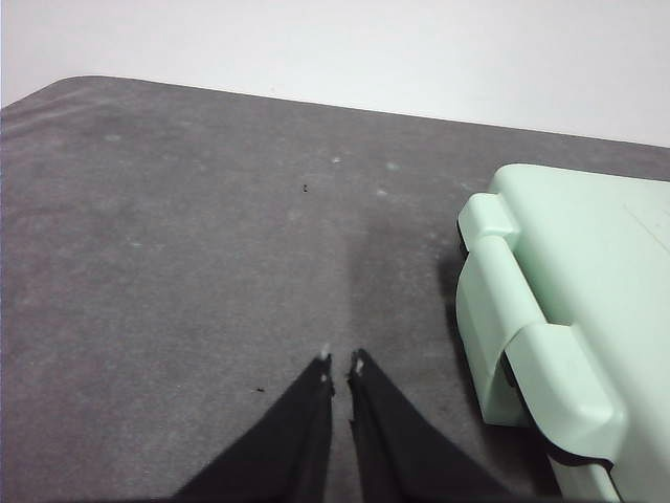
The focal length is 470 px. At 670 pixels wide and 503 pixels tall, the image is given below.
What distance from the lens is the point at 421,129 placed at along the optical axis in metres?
0.65

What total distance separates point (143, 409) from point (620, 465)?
21.0 cm

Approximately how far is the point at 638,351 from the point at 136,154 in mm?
458

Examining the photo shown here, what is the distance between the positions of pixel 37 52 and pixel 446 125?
578 millimetres

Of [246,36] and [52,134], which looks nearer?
[52,134]

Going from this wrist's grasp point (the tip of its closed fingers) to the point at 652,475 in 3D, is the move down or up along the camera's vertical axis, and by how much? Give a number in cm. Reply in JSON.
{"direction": "down", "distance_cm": 4.3}

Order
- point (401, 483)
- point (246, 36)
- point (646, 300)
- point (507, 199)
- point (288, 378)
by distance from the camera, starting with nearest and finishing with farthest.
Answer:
point (401, 483), point (646, 300), point (288, 378), point (507, 199), point (246, 36)

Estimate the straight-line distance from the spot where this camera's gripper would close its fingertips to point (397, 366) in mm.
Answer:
168

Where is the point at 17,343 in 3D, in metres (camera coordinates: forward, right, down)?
(0.265, -0.181, 0.051)

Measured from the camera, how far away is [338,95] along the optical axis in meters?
0.69

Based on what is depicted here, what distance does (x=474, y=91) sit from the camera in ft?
2.24

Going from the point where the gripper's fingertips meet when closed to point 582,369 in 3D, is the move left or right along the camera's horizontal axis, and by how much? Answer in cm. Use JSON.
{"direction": "right", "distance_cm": 9.2}

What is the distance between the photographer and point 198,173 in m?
0.46

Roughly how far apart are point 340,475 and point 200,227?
0.23 metres

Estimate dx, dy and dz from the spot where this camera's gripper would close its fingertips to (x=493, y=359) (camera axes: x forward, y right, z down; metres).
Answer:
(0.105, 0.071, 0.022)

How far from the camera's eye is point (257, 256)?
360 mm

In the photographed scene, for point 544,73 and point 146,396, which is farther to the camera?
point 544,73

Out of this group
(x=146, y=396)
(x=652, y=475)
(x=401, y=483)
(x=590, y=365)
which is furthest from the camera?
(x=146, y=396)

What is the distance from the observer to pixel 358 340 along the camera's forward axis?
0.979 ft

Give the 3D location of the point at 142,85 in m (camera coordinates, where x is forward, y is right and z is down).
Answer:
(0.670, -0.280, -0.233)

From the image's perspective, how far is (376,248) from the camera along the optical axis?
38.8cm

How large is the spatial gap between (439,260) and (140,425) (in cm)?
24.6

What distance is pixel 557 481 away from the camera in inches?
8.12

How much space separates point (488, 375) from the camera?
23.6 cm

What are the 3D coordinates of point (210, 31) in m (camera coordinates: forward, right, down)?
(0.642, -0.177, -0.296)

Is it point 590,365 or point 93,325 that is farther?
point 93,325

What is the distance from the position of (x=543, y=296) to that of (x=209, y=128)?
0.45 metres
